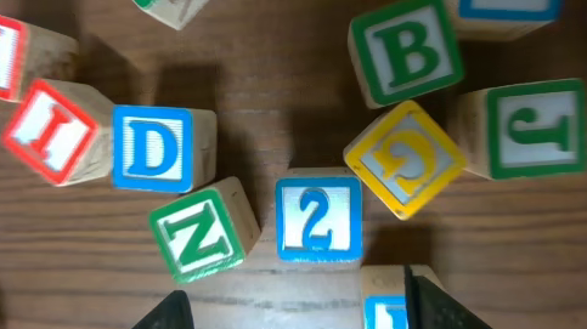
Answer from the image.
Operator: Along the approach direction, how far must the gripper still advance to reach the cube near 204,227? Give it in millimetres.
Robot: 49 mm
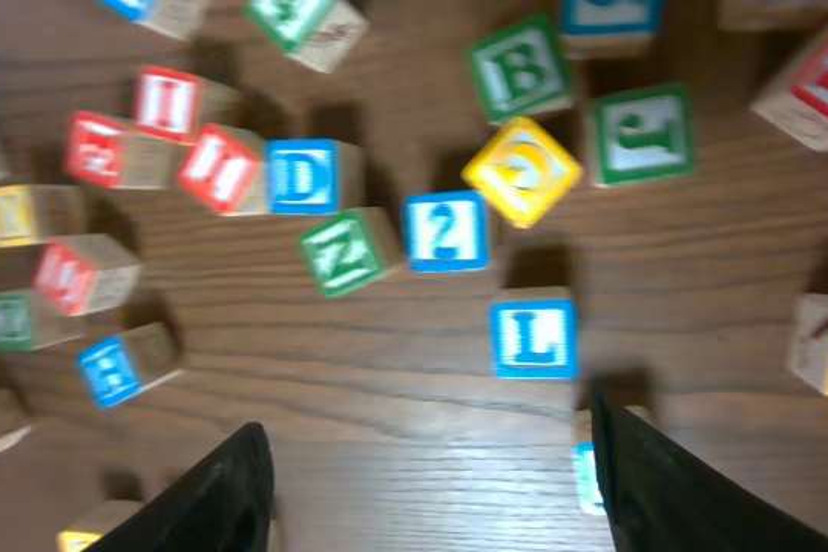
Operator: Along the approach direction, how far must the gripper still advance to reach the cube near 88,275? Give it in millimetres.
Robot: 146 mm
